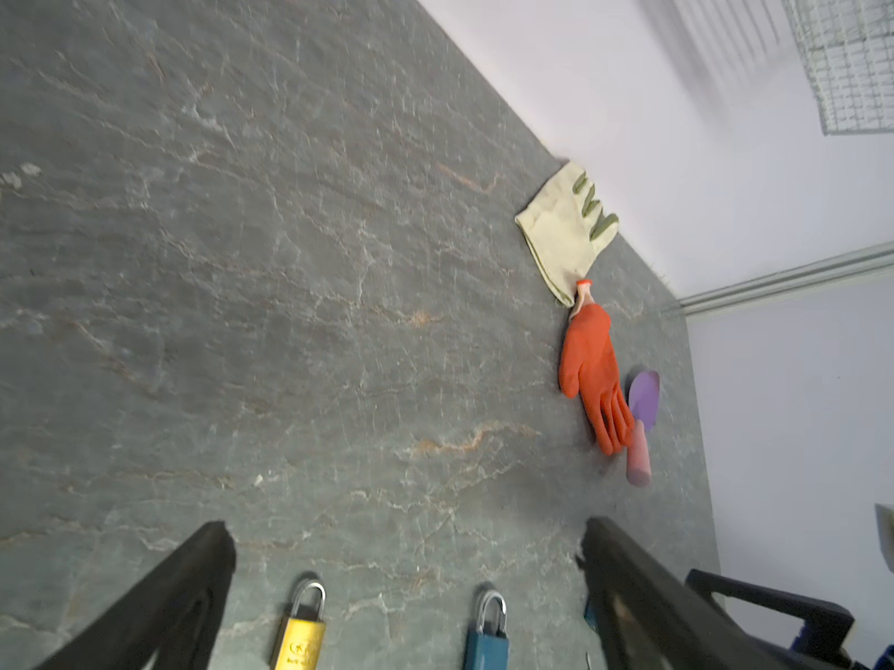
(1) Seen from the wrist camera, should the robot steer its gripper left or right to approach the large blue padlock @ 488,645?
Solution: right
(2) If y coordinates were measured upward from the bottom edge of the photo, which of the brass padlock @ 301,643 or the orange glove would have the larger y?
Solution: the orange glove
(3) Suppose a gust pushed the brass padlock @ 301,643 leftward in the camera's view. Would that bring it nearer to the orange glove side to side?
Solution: no
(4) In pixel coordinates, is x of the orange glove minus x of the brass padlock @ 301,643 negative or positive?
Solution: positive
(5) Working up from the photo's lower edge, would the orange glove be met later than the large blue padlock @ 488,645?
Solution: yes
